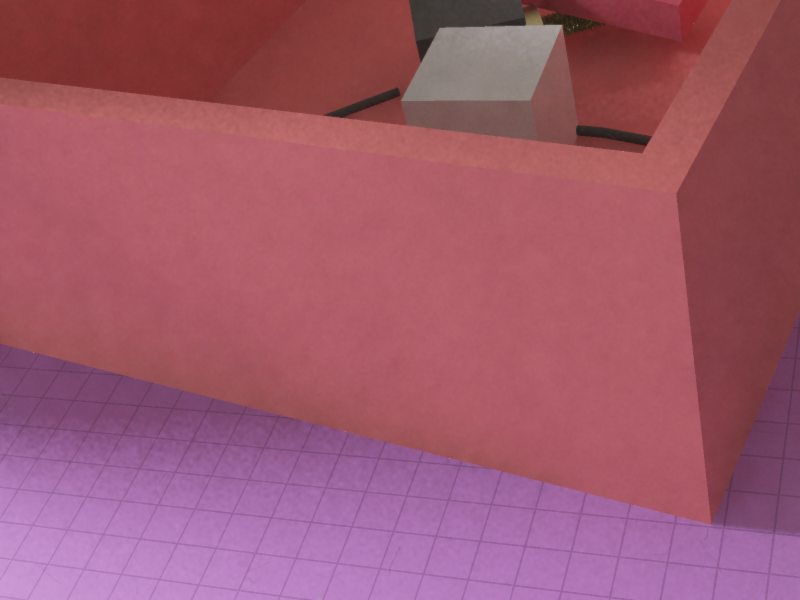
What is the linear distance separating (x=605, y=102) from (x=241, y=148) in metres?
0.220

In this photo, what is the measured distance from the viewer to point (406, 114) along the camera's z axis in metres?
0.478

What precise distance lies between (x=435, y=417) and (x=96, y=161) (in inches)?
5.04

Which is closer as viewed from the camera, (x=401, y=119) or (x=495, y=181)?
(x=495, y=181)

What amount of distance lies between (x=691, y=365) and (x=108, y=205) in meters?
0.186

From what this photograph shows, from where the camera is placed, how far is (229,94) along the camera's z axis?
0.601 meters

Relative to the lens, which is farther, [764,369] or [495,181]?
[764,369]

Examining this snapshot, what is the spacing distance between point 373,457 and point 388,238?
95 millimetres

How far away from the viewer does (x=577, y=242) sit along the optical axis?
31.9 centimetres

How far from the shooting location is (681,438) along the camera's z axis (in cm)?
35.1

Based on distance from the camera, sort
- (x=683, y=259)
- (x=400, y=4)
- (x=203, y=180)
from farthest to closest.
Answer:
(x=400, y=4) > (x=203, y=180) > (x=683, y=259)

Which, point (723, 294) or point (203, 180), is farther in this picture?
point (203, 180)

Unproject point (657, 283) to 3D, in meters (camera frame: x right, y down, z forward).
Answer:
(0.062, -0.004, 0.315)

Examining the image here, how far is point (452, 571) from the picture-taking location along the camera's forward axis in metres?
0.379

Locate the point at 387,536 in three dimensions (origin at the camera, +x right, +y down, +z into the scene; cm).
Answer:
(-0.4, 7.1, 39.4)

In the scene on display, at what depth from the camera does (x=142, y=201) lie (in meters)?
0.394

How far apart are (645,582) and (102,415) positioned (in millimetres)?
204

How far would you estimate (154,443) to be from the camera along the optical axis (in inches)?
17.55

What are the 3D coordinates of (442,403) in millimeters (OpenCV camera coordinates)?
(13, 31, 393)

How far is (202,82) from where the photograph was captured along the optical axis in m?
0.594

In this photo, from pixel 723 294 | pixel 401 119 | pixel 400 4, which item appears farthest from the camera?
pixel 400 4

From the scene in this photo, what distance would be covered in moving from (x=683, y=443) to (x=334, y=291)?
107mm

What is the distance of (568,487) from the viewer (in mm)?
391
